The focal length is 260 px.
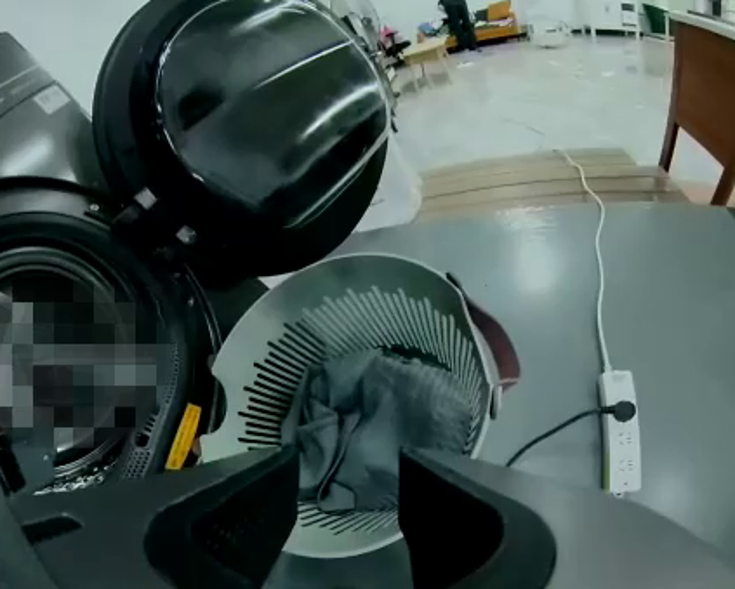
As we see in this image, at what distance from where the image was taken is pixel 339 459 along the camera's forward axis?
30.4 cm

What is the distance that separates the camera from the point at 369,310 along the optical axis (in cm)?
41.5

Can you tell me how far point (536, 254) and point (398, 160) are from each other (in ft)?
1.995

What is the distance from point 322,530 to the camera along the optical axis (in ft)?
0.694

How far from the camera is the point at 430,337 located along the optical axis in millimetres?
400

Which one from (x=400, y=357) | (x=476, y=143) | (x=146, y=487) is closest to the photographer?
(x=146, y=487)

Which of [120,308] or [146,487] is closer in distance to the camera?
[146,487]

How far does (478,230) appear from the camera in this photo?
67.3 centimetres

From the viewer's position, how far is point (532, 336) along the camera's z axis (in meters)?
0.457

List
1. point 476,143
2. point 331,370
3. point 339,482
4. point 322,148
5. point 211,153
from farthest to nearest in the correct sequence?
point 476,143
point 331,370
point 322,148
point 339,482
point 211,153

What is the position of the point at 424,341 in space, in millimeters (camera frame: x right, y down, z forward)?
(96, 77, 429)

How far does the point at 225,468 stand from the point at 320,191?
352 millimetres

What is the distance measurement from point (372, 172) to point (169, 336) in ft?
1.476

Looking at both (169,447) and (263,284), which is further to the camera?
(263,284)

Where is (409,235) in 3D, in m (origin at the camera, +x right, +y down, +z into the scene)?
(0.124, -0.176, 0.774)

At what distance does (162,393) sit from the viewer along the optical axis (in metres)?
0.298

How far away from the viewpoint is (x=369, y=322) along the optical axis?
17.46 inches

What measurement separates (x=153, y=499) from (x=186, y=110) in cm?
34.1

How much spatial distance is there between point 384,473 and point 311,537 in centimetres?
12.3

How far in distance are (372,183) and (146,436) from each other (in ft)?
1.877

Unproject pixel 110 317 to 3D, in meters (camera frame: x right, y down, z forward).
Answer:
(-0.331, 0.021, 0.251)

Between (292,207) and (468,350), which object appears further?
(292,207)

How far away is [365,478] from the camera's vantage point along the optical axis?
28.7 centimetres
